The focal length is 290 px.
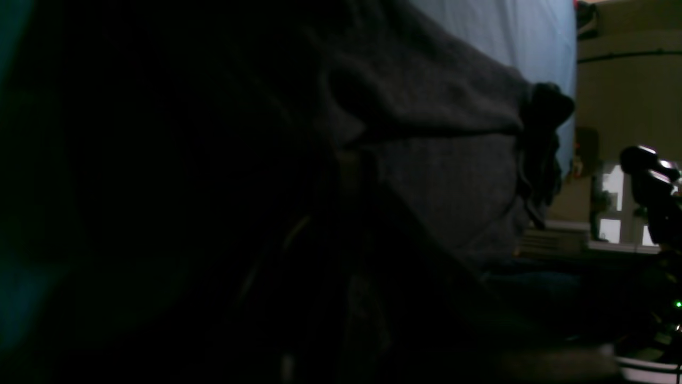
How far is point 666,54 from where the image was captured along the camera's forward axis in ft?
3.499

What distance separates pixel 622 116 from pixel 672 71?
0.204 meters

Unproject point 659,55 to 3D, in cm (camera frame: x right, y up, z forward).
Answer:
(119.8, 53.3, 107.7)

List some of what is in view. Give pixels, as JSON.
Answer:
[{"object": "fabric", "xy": [426, 160]}]

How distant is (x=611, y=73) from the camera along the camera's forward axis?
1.163 metres

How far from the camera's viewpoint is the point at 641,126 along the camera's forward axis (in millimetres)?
1138

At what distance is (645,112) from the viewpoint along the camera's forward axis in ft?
3.692

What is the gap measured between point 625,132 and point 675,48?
12.97 inches

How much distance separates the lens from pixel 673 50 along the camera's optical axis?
1056 mm

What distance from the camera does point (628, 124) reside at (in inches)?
45.74

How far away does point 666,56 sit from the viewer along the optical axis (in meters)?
1.067

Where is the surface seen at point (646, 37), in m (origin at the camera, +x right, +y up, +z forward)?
(1.160, 0.609, 1.091)

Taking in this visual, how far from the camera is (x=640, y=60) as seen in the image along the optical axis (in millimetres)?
1110
